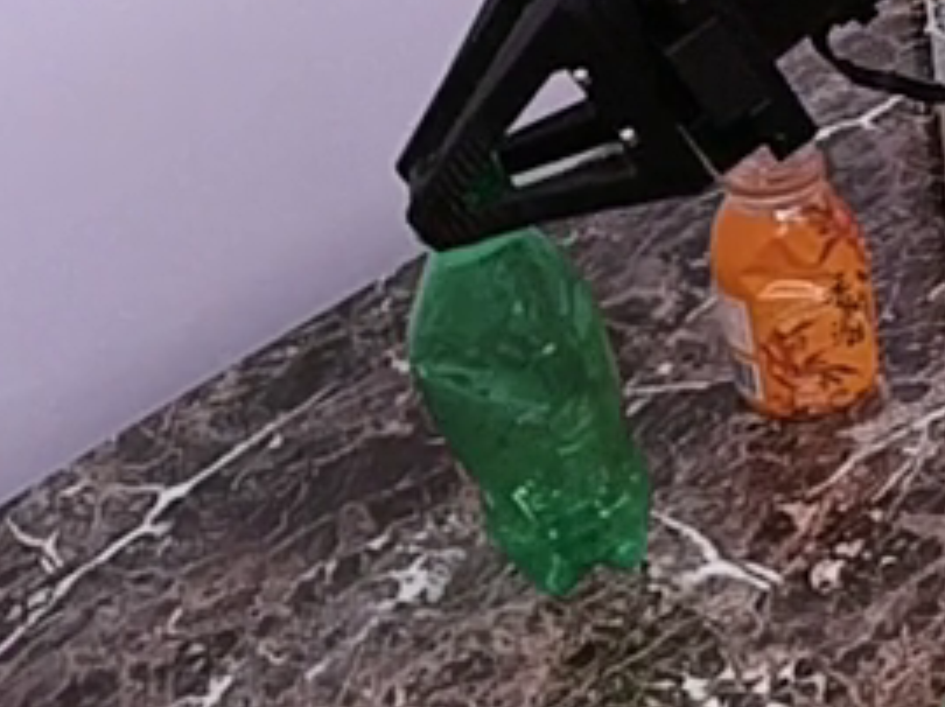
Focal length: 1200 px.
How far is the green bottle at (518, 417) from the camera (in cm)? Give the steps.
Actual size: about 5.6 cm
Opposite edges: (450, 440), (616, 385)
Size in the image = sqrt((616 - 450)^2 + (440 - 385)^2) = 175 px
Depth = focal length * actual size / size in the image = 1200 * 5.6 / 175 = 38.4 cm
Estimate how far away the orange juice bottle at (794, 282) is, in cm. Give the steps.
Actual size: about 6.2 cm
Opposite edges: (719, 295), (871, 270)
Size in the image = sqrt((871 - 719)^2 + (295 - 270)^2) = 154 px
Depth = focal length * actual size / size in the image = 1200 * 6.2 / 154 = 48.3 cm
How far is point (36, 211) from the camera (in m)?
0.623
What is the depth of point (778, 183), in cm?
45.3
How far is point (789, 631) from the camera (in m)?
0.392
